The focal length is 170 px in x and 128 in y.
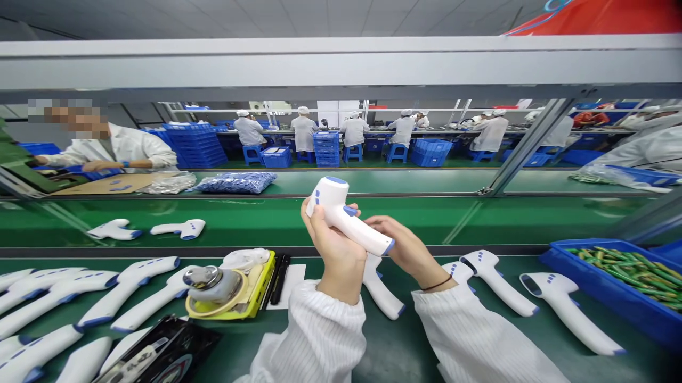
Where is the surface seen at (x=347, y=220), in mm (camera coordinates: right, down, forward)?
(18, 47, 219)

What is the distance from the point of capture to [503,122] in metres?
3.685

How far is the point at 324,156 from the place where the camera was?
10.454ft

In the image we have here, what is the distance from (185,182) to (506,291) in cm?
137.3

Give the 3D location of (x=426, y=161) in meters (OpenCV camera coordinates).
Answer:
(1.952, -0.913, 3.516)

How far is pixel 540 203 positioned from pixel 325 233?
1100mm

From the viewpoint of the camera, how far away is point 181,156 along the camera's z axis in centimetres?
343.4

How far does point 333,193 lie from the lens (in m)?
0.214

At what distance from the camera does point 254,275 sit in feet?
1.090

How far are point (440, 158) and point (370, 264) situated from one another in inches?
152.84

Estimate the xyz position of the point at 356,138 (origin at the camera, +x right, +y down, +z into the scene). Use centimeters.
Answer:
(42.2, -141.1, 318.4)

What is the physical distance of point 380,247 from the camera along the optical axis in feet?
0.684

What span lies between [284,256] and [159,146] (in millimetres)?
1465

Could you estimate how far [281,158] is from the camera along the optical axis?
3.311m

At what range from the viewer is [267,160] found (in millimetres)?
3532

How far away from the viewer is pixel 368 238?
0.211 m
